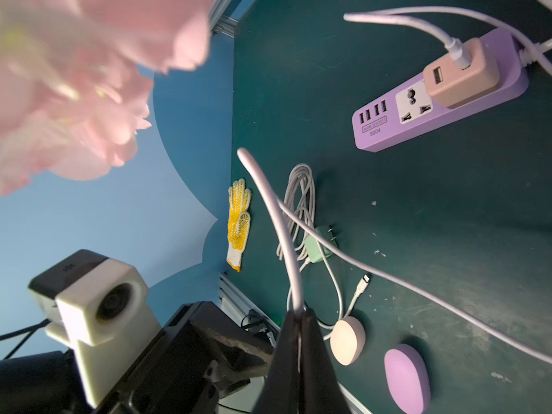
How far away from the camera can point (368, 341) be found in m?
0.314

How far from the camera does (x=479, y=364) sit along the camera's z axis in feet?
0.697

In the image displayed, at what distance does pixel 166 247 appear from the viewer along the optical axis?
698mm

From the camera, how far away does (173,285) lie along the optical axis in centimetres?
72.1

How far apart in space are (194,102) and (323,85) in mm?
443

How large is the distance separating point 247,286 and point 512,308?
0.519 metres

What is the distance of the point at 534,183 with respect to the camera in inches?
6.89

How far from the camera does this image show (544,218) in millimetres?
172

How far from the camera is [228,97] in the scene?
0.713 m

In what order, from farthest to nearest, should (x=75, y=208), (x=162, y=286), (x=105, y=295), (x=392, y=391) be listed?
(x=162, y=286) → (x=75, y=208) → (x=392, y=391) → (x=105, y=295)

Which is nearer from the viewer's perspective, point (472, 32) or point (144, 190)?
point (472, 32)

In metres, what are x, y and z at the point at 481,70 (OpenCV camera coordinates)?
(0.152, -0.094, 0.154)

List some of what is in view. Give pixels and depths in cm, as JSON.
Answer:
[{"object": "green plug", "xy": [313, 248], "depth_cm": 36.6}, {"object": "purple power strip", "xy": [429, 107], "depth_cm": 21.7}, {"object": "pink adapter", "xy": [461, 77], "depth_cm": 16.2}]

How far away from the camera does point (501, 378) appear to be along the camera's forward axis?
19.9 centimetres

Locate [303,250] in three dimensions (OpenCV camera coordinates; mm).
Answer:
(51, 71, 413)

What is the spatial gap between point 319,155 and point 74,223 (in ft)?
1.987

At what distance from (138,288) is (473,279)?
28.1 cm

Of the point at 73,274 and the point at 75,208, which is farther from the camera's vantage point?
the point at 75,208
